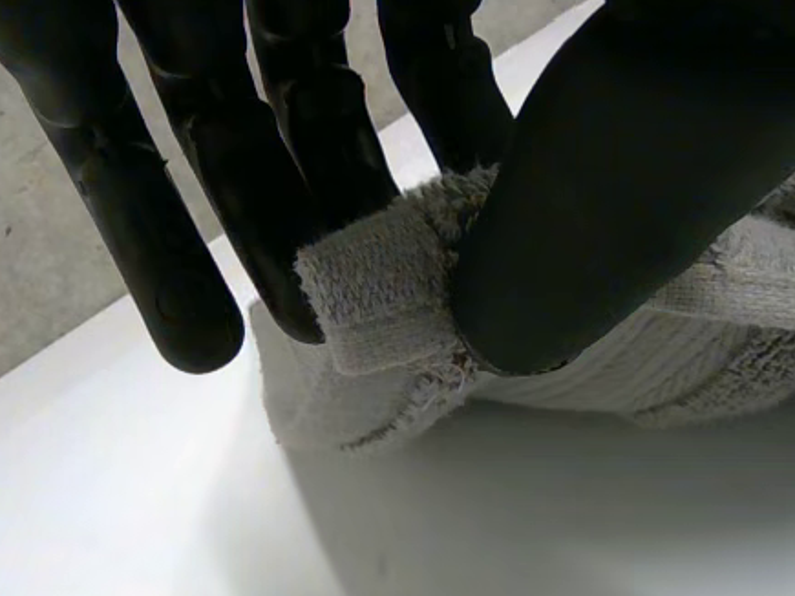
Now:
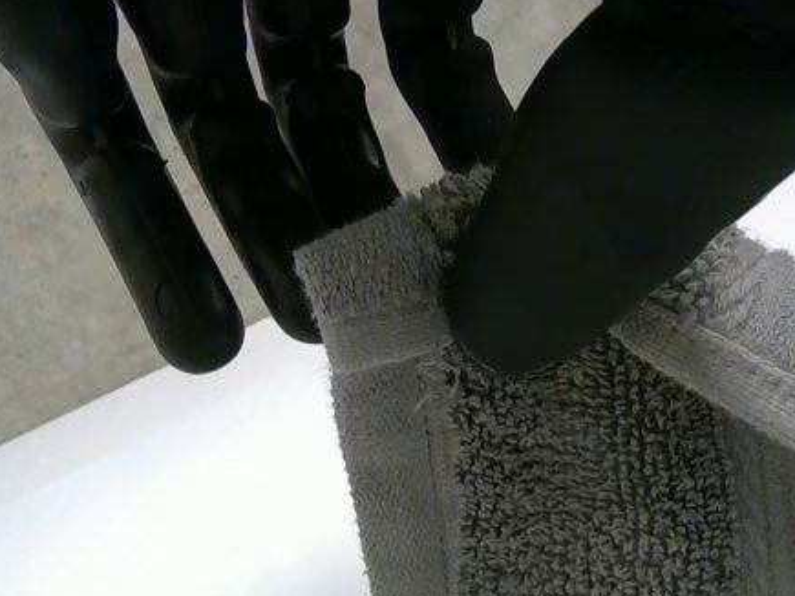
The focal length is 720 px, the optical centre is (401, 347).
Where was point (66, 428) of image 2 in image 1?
out of view
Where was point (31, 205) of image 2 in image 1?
out of view
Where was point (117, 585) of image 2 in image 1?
out of view
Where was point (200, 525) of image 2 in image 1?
[56, 522]
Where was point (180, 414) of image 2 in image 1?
[46, 402]
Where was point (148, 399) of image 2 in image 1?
[17, 392]
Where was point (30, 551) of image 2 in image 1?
out of view
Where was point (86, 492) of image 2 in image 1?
out of view
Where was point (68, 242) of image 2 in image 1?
out of view
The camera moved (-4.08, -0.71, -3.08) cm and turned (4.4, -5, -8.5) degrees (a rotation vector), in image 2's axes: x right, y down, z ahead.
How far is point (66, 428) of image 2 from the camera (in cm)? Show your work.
Match in image 1: out of view, so can't triangulate
Depth ≈ 63.0 cm
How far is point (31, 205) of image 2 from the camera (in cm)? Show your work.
Match in image 1: out of view, so can't triangulate
Depth ≈ 62.3 cm
